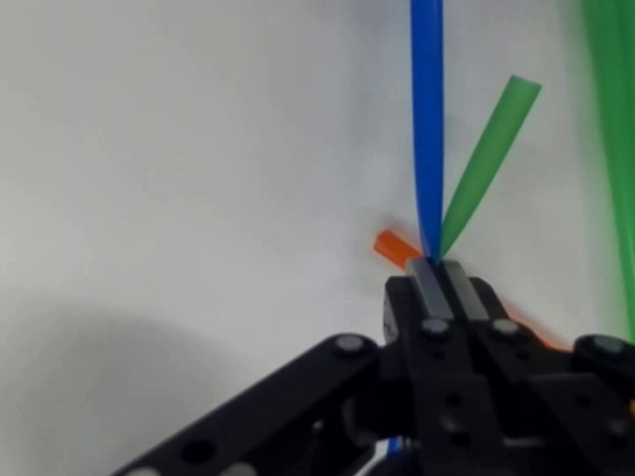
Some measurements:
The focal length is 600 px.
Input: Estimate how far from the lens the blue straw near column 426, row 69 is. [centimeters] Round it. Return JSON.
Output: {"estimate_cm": 16}
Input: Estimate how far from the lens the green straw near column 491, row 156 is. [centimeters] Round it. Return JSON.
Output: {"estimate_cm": 18}
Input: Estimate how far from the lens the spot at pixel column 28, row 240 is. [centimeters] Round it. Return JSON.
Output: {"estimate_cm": 20}
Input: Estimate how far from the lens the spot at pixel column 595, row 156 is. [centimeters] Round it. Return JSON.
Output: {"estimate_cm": 18}
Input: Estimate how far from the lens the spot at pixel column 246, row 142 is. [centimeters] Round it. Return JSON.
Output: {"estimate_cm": 18}
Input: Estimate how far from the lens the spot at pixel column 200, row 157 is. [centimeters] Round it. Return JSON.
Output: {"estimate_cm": 19}
